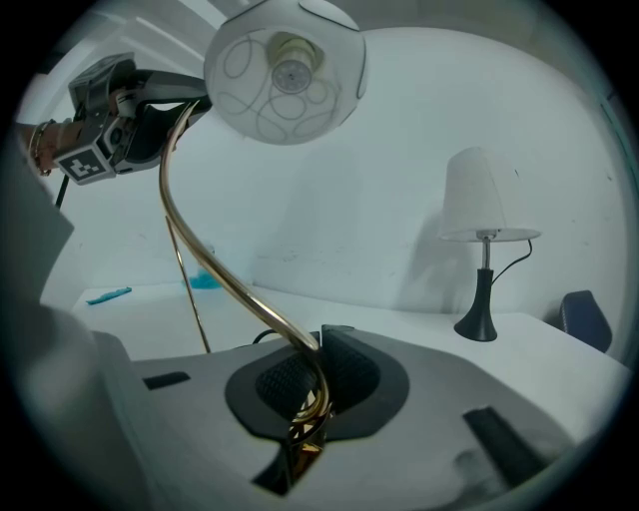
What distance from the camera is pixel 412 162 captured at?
357 mm

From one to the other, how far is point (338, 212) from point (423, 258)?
0.278 metres

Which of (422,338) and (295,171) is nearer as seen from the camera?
(422,338)

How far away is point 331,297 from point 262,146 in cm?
73.5

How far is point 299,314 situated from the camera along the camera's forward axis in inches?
14.50

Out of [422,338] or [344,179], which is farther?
[344,179]

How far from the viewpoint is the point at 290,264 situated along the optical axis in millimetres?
514

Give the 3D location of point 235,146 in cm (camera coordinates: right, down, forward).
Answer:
(-47.5, -61.2, 66.5)

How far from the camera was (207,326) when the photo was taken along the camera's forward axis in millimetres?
256

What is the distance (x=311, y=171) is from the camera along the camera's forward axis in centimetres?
49.3

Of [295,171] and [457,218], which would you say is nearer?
[457,218]

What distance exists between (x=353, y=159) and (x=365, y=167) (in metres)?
0.052

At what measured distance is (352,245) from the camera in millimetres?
430

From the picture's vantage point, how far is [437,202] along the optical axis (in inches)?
13.20

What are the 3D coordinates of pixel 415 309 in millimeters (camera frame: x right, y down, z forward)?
(265, 151, 363)

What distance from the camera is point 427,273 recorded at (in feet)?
1.157

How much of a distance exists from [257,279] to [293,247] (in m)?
0.214
